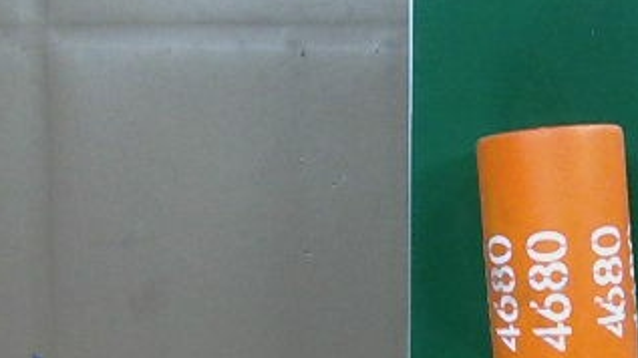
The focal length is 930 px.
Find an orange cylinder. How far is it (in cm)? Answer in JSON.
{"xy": [554, 182], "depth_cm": 27.4}
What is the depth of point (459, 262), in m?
0.310
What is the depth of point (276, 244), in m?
0.387
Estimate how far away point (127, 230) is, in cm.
38.9
